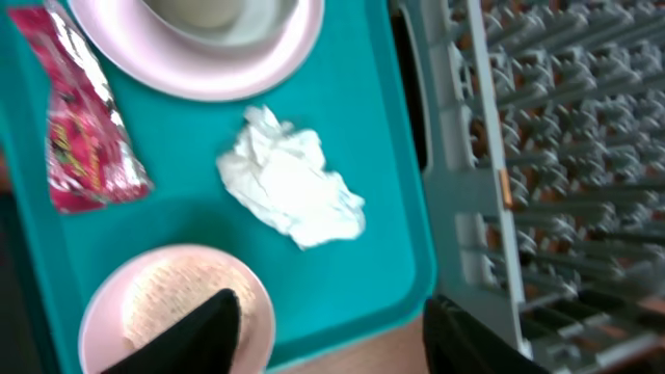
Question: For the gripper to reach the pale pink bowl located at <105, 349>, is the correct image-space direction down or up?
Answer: down

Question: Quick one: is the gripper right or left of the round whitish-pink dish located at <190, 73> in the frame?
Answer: right

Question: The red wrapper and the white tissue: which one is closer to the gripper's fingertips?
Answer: the white tissue

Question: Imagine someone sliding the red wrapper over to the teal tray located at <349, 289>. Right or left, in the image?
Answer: right

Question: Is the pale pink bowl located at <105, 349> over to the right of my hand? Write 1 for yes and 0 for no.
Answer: 0

